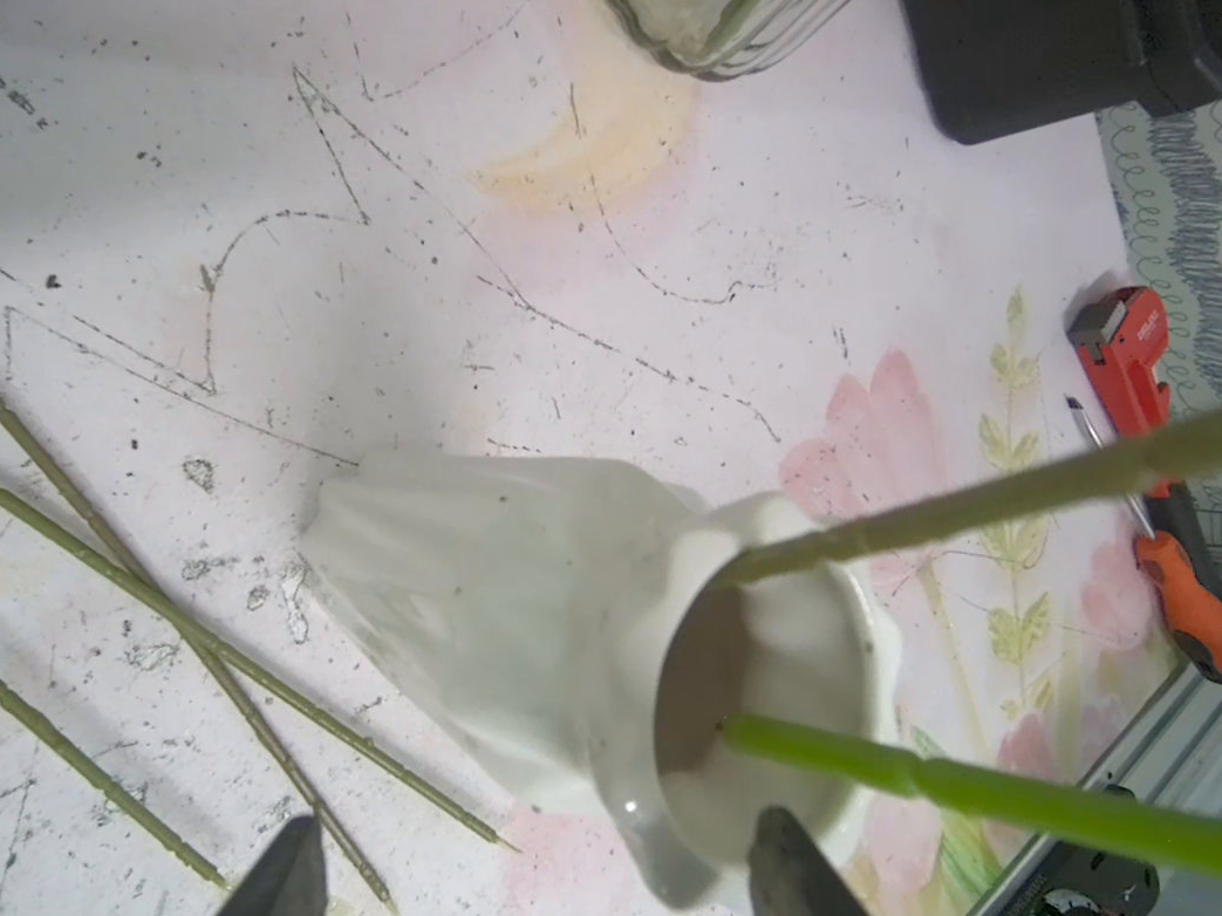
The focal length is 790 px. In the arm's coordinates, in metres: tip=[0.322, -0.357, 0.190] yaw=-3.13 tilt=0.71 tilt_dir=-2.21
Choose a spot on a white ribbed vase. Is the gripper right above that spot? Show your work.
White ribbed vase: pixel (503, 629)
Spot straight below the gripper: (284, 627)
Offset right in the picture: about 0.005 m
Offset up in the picture: about 0.022 m
Picture right, in the arm's axes = (cos(yaw), sin(yaw)) = (cos(-3.13), sin(-3.13)) = (-1.000, -0.012)
Picture up, in the arm's axes = (-sin(yaw), cos(yaw)) = (0.012, -1.000)
Move = offset right * picture right + offset up * picture up = 0.005 * (-1.000, -0.012) + 0.022 * (0.012, -1.000) = (-0.005, -0.022) m
New position = tip + move = (0.322, -0.357) + (-0.005, -0.022) = (0.317, -0.379) m
Length of the move = sqrt((-0.005)^2 + (-0.022)^2) = 0.023 m
Lined up (within 0.02 m)? 0.023 >= 0.02, so no
